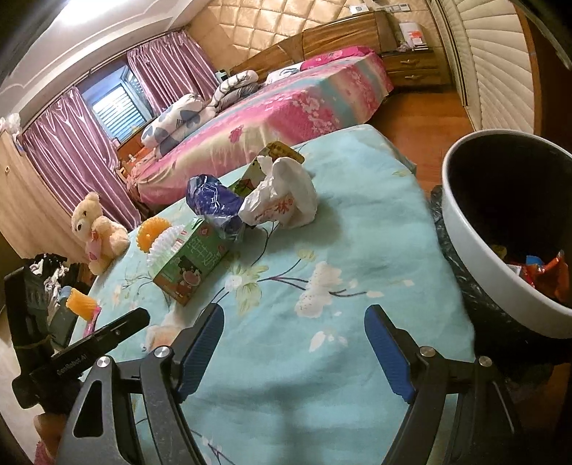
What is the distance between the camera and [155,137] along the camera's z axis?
4.814 feet

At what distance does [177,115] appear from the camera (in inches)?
56.36

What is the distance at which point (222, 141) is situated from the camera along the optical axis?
0.767 meters

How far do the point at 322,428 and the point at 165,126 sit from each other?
1910 millimetres

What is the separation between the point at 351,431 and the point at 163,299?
240mm

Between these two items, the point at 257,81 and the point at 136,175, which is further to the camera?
the point at 257,81

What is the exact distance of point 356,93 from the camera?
1.042 metres

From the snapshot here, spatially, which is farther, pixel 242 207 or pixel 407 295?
pixel 242 207

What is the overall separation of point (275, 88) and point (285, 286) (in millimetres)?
1377

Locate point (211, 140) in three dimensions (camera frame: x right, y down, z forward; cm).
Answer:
(-29.4, -37.0, 81.7)

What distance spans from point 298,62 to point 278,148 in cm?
242.8

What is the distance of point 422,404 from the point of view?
1.65 inches

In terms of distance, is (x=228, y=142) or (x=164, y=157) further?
(x=164, y=157)

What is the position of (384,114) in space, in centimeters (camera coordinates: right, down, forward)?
(71.6, -89.3, 141.3)

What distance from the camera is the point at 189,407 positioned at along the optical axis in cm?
12.6

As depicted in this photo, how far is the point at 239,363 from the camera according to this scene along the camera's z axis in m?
0.138

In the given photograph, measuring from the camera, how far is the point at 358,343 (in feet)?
0.373
